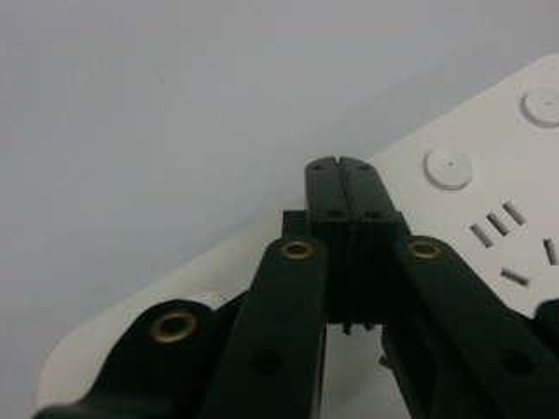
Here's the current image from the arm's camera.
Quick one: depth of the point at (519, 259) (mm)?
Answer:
101
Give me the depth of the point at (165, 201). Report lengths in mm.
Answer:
155
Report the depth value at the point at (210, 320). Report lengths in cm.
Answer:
6
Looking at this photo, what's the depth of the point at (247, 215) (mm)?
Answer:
150
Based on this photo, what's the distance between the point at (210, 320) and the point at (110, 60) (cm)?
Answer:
17
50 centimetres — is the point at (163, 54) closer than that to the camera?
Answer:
yes
